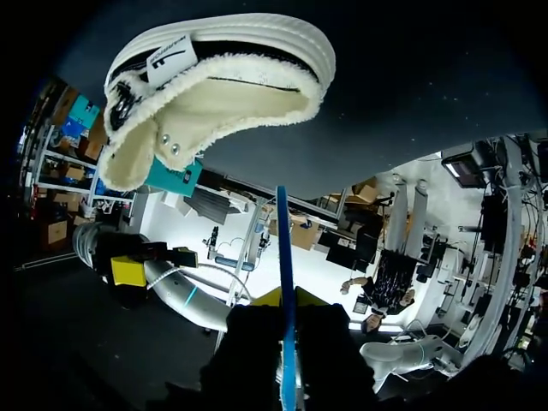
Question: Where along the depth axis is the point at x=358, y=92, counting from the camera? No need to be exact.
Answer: 0.1m

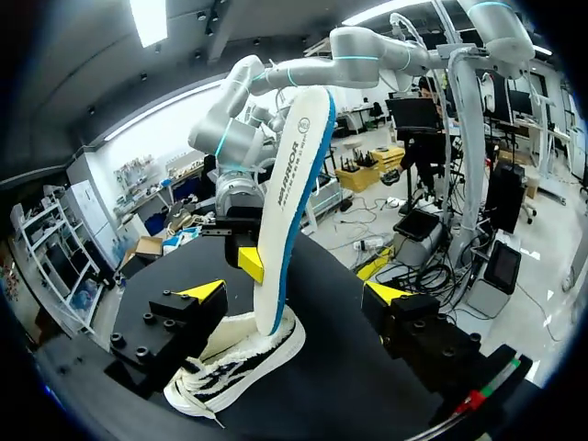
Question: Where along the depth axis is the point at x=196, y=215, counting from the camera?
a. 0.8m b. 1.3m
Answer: b.

